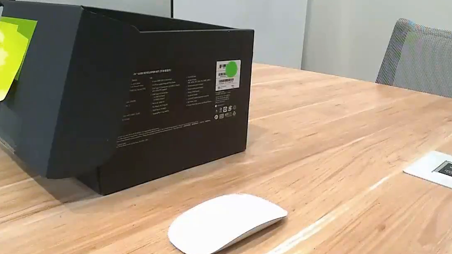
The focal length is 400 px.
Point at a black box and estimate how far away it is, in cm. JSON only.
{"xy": [119, 101], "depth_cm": 37.3}
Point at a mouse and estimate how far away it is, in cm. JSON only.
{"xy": [230, 218], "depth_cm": 34.1}
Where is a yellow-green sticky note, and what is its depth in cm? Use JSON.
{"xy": [8, 46], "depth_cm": 41.7}
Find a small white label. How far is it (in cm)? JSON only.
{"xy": [226, 66], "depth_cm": 46.5}
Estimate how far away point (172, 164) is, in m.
0.450
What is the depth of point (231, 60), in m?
0.468
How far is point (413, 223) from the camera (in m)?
0.391
